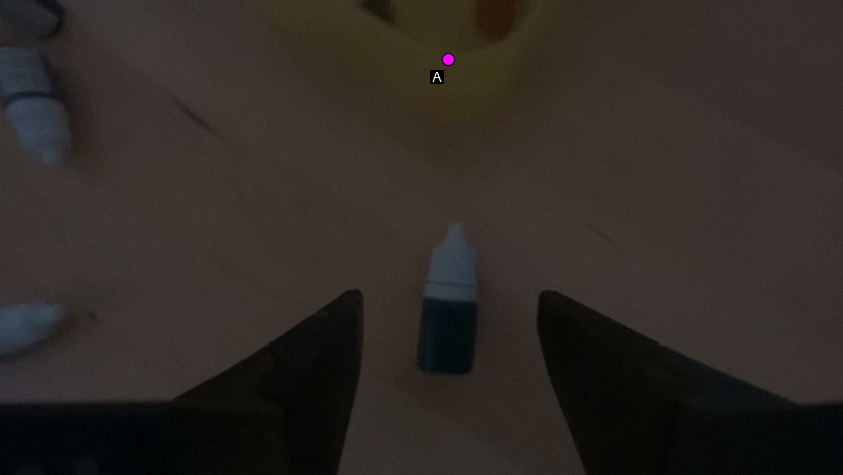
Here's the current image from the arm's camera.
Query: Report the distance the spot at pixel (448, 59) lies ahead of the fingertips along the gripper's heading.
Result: 0.075 meters
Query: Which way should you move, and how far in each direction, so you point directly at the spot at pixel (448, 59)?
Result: left by 0.000 meters / up by 0.061 meters
